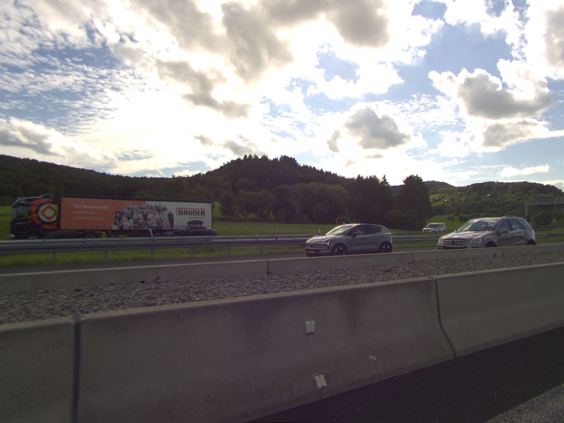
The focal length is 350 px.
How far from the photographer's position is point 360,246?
14.9 m

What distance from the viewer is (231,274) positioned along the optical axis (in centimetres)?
525

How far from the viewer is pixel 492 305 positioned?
4464mm

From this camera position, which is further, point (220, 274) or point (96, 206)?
point (96, 206)

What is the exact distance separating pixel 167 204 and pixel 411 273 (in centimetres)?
3152

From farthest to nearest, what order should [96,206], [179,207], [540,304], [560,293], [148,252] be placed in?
[179,207]
[96,206]
[148,252]
[560,293]
[540,304]

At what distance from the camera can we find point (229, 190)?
259 ft

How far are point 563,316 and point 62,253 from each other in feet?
62.7

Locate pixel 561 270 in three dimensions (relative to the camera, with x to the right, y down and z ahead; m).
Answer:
(4.38, 0.89, 5.46)

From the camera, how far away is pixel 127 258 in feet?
52.4

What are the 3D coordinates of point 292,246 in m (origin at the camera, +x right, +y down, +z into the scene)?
(0.69, 2.30, 24.02)

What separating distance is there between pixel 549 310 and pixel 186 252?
15.4 meters

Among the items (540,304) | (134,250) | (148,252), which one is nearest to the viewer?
(540,304)

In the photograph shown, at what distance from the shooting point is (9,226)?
3589cm

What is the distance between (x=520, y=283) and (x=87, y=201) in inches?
1267

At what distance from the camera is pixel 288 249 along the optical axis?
2044 centimetres

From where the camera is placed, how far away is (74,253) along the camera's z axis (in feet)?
56.0

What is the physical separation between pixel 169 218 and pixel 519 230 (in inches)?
1129

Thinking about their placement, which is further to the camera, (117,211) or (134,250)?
(117,211)

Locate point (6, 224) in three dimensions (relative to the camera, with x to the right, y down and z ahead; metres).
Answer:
(-28.88, 1.26, 36.26)

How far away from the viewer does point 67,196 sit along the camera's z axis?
95.2 feet

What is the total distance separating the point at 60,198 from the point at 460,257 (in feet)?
101
